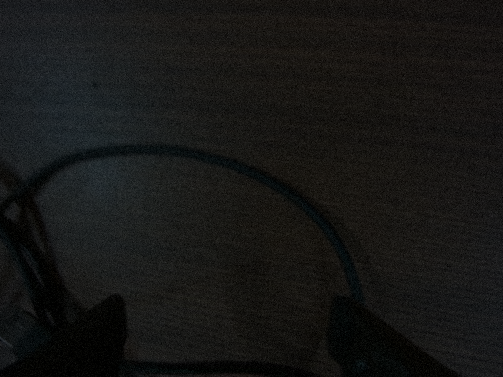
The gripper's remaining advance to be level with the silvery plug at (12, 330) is 0.03 m.
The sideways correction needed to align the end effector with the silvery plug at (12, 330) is 0.09 m left.
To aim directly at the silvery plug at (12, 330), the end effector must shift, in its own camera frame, down.
